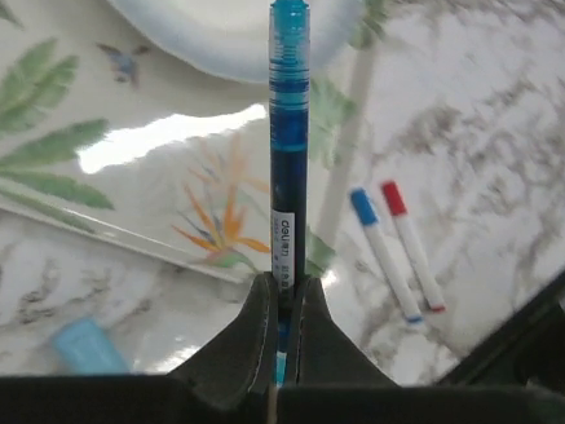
1. Range to point column 373, row 230, in cm? Roughly is fine. Say it as you would aloud.
forty centimetres
2. Range to point column 389, row 124, in cm? Roughly is fine. Say it as you would aloud.
forty-four centimetres
3. Range to point column 414, row 272, in cm? Roughly is fine. Say it as you would aloud.
forty-three centimetres
4. Range to point column 150, row 107, in cm? Roughly is fine. Say it as you would aloud.
thirty-two centimetres
5. Range to point column 404, row 278, in cm? Roughly is fine. Say it as you would aloud.
forty-one centimetres
6. Range to point column 454, row 208, in cm? Roughly is fine. Say it as you would aloud.
forty-seven centimetres
